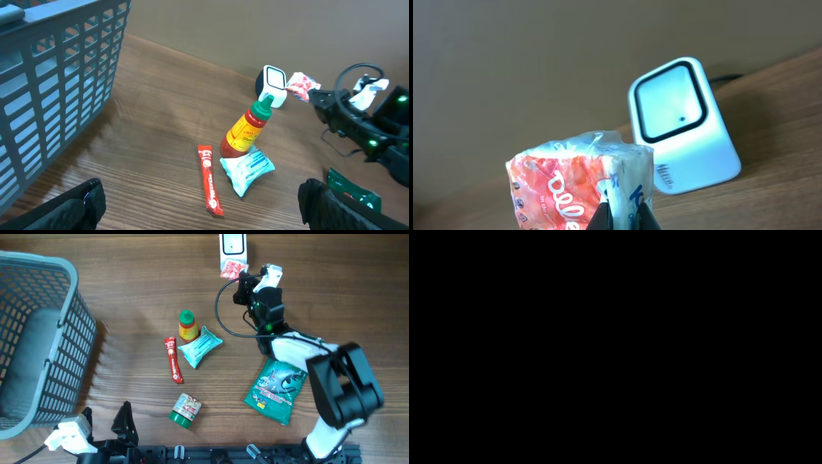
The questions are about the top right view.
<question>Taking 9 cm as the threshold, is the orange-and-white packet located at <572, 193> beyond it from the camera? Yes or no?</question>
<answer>Yes.</answer>
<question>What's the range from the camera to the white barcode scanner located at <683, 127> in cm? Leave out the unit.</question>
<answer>24.9</answer>
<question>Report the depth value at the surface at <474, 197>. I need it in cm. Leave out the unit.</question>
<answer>57.5</answer>
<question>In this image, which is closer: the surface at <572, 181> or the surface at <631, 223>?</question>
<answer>surface at <631, 223></answer>
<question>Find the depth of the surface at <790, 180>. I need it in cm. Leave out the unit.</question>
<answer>21.7</answer>
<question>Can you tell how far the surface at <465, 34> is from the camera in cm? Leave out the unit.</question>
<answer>35.6</answer>
